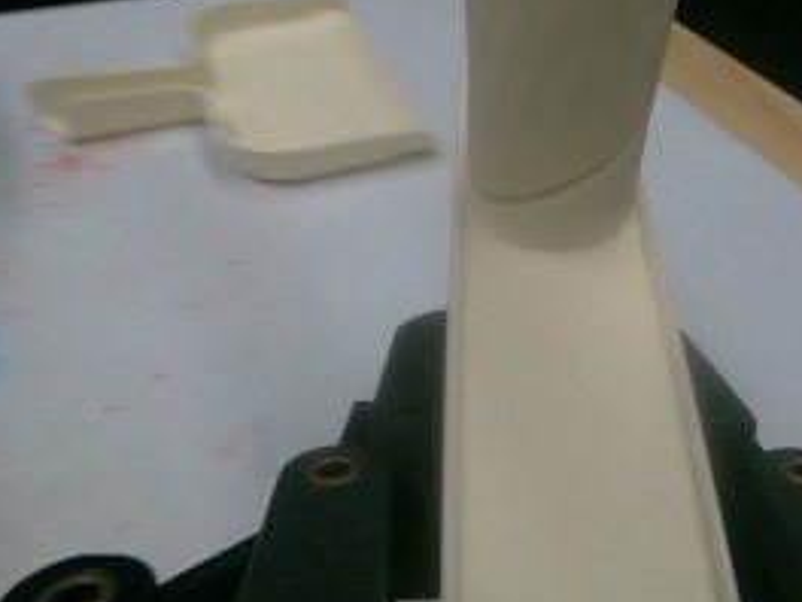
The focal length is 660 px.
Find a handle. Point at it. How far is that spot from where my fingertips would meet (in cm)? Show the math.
Where the fingertips would meet: pixel (533, 387), depth ≈ 11.2 cm
Handle: pixel (104, 104), depth ≈ 32.4 cm
Forward = object depth - fingertip depth = 32.4 - 11.2 = 21.2 cm
Right of the fingertips ≈ -19.5 cm
Down from the fingertips ≈ -12.7 cm
Distance = √(forward² + right² + down²) = √(21.2² + (-19.5)² + (-12.7)²) = 31.5 cm
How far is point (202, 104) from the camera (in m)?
0.34
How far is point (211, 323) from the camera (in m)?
0.26
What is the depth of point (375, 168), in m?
0.33
